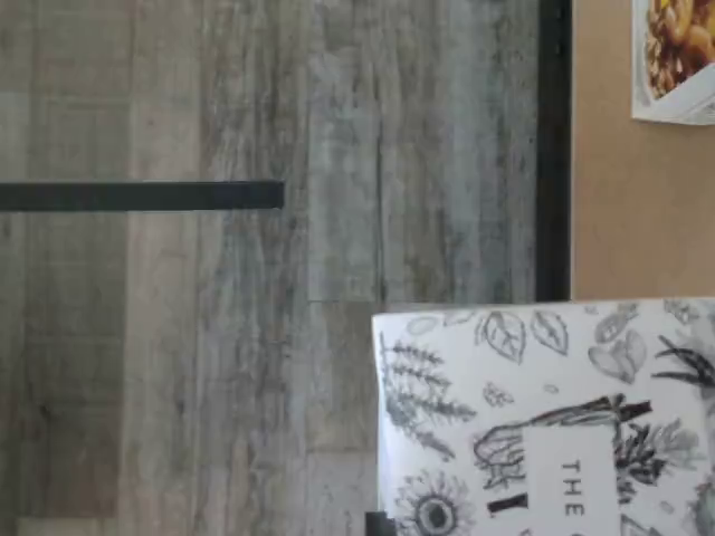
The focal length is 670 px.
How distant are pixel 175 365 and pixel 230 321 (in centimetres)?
4.5

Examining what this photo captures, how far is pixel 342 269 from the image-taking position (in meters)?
0.443

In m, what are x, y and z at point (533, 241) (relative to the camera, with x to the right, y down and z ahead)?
(0.111, -0.026, 0.448)

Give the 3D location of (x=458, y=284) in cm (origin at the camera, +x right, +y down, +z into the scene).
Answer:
(6.1, 0.3, 44.4)

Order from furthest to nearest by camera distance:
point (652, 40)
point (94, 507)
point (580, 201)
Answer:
point (94, 507) → point (580, 201) → point (652, 40)

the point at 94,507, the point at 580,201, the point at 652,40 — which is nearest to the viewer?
the point at 652,40

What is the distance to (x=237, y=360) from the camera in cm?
43.9

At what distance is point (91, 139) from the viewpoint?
447 millimetres

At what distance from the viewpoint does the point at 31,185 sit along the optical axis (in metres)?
0.444

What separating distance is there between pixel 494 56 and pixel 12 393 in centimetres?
38.4

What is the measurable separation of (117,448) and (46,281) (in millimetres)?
117

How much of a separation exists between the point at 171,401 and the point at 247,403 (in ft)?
0.160

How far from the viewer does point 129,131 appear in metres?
0.448

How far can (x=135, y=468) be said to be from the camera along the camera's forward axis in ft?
1.422

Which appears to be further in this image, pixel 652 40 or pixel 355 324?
pixel 355 324

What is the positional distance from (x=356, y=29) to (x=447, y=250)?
16.0 cm

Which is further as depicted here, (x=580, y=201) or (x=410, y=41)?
(x=410, y=41)

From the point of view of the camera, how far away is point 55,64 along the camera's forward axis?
1.475 ft

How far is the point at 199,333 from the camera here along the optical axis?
0.440m

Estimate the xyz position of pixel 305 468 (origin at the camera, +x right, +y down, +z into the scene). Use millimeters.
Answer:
(-40, 121, 435)

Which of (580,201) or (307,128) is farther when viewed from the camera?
(307,128)

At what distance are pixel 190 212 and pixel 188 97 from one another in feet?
0.252

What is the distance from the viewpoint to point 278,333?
17.32 inches
